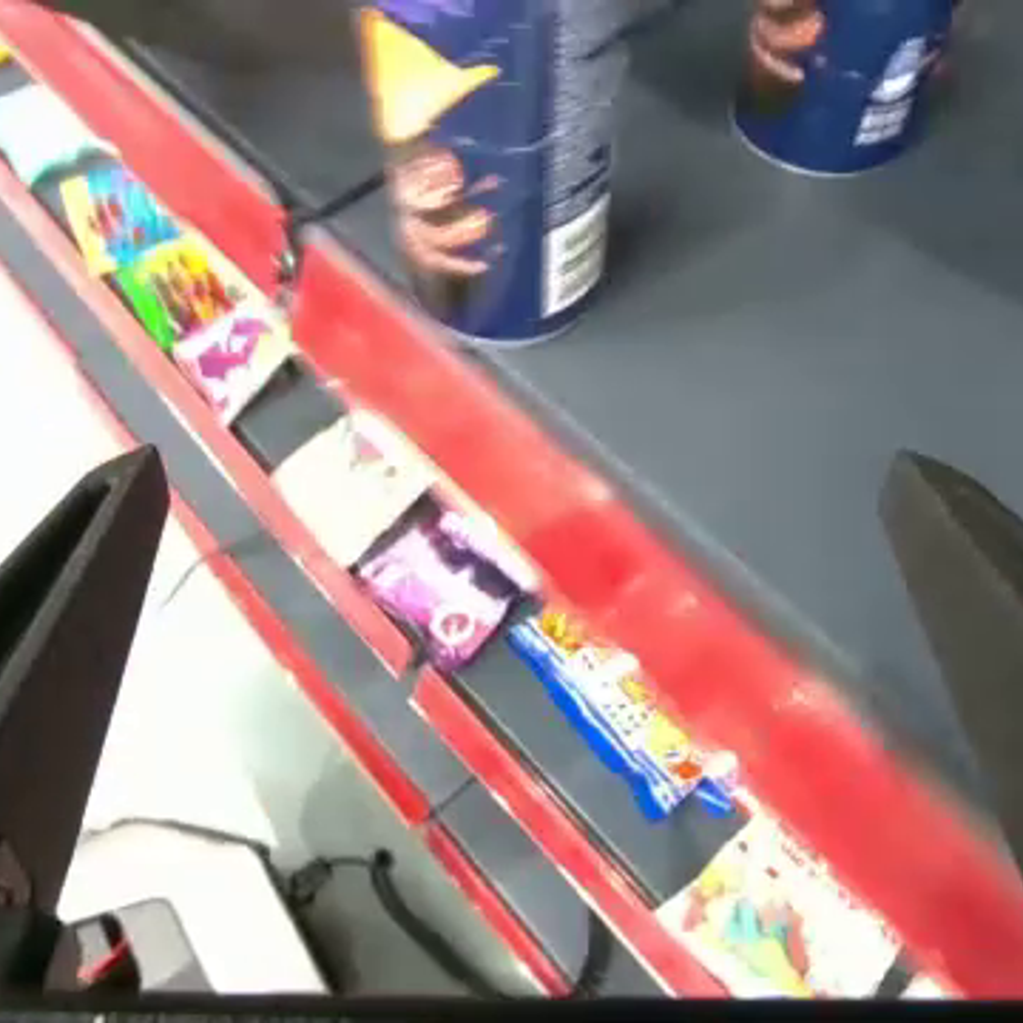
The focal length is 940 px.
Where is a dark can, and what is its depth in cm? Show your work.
Pixel: (839, 52)
Opposite edges: (743, 88), (922, 88)
Apparent size = 922 - 743 = 179 px
Real size ~ 5.7 cm
Depth = focal length * real size / apparent size = 940 * 5.7 / 179 = 29.9 cm
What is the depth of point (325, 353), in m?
0.345
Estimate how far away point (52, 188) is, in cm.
96.6
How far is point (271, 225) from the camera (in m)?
0.356
